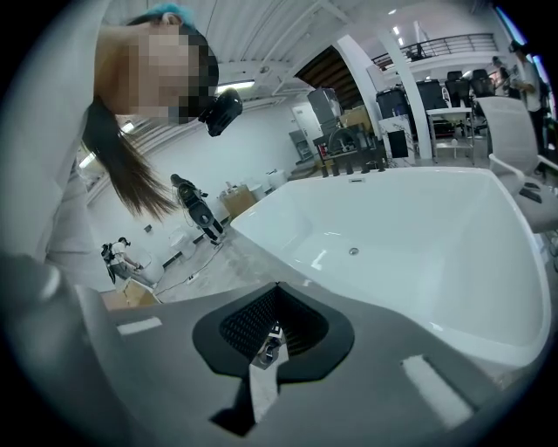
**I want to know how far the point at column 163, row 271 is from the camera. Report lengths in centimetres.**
238.0 centimetres

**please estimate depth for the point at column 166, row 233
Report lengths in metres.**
2.615 metres

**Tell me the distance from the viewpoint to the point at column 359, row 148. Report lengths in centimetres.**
61.9 centimetres

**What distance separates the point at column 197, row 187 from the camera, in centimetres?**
290.2 centimetres

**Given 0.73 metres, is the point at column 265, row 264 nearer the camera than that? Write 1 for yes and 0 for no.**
0

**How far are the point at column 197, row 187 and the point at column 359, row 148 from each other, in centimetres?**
337.8 centimetres

